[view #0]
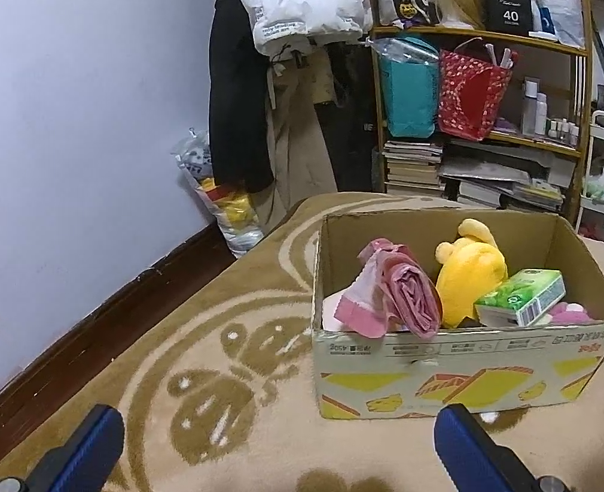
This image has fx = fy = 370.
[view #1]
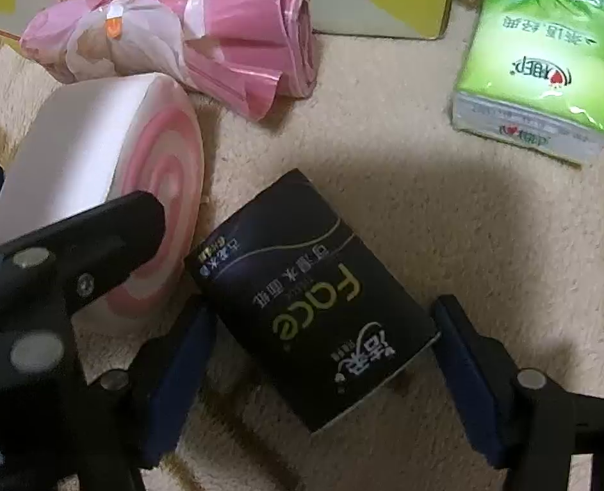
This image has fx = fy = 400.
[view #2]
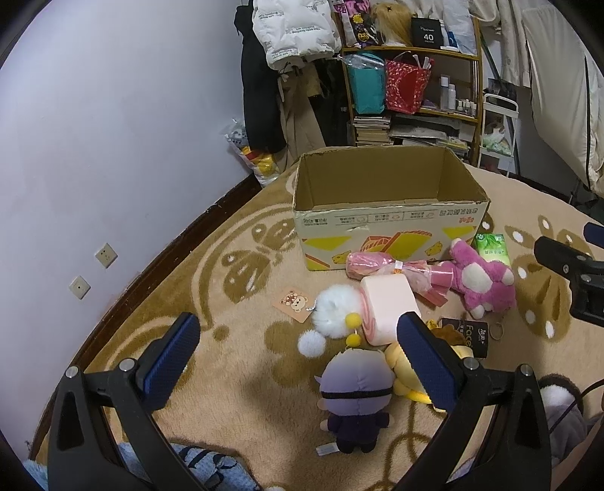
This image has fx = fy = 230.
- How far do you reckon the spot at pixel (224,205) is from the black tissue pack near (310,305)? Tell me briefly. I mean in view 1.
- roughly 5.4 cm
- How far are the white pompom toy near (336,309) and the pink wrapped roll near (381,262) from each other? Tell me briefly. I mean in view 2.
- My estimate is 8.4 cm.
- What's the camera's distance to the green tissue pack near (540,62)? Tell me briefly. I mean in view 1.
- Roughly 9.8 cm from the viewpoint.
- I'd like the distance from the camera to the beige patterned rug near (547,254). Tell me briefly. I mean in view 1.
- Its depth is about 11.5 cm.
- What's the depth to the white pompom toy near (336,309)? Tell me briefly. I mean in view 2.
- Its depth is about 23.1 cm.
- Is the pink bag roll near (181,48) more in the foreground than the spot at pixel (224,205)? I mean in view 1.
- Yes
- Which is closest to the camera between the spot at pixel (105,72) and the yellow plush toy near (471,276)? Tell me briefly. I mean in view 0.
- Pretty sure it's the yellow plush toy near (471,276).
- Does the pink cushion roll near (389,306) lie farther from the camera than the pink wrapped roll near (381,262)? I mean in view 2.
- No
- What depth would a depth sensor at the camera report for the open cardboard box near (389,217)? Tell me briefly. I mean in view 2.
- Estimated at 24.0 cm.
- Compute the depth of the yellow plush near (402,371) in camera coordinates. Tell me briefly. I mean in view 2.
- Approximately 17.5 cm.
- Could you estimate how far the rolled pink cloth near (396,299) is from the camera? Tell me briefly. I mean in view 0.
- It's 19.4 cm away.
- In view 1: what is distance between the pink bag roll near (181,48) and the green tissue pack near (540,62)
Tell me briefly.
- It comes to 11.4 cm.
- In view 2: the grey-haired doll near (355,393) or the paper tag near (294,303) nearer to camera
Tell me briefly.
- Closer: the grey-haired doll
